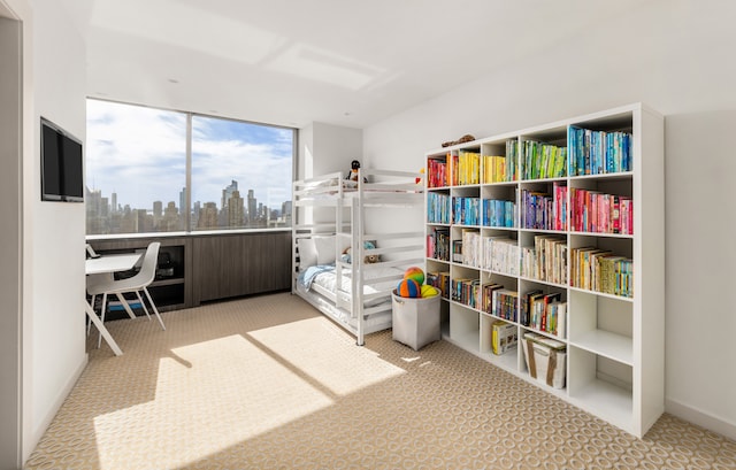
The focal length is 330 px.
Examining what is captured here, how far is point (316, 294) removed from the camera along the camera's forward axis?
4207mm

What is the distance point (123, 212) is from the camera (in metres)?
4.07

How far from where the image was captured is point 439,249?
3.12 m

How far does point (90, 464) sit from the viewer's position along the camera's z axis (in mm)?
1591

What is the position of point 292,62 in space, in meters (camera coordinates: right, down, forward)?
(-0.68, -1.55, 2.96)

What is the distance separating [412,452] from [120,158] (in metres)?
4.48

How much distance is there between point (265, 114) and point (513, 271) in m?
3.70

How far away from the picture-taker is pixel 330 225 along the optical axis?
489cm

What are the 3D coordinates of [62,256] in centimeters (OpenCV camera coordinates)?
(-192, 14, 207)

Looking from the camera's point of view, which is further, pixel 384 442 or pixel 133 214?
pixel 133 214

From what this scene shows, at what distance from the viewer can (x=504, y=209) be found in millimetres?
2576

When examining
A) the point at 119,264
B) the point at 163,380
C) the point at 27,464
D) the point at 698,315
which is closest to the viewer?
the point at 27,464

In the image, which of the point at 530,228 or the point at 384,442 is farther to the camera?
the point at 530,228

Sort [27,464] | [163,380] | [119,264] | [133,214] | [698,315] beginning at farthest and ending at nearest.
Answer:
[133,214] > [119,264] > [163,380] > [698,315] > [27,464]

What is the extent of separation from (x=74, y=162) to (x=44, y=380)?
1369 mm

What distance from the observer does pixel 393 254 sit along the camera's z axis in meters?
4.57

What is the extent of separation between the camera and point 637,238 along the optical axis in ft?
5.89

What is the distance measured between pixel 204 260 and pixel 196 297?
48cm

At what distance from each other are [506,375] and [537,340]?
376 mm

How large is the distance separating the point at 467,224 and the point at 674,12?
5.90 feet

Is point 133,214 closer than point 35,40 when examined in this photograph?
No

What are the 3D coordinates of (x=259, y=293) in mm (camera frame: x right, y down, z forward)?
(-1595, 861, 4836)

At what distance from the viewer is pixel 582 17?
2.26 meters
